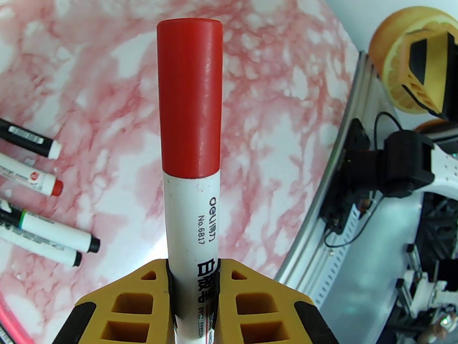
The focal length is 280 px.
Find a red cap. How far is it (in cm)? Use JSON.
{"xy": [188, 44], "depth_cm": 5.9}
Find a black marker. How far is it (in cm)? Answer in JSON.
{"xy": [33, 141], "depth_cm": 18.1}
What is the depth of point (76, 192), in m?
0.205
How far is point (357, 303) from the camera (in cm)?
38.7
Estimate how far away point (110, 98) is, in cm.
23.1
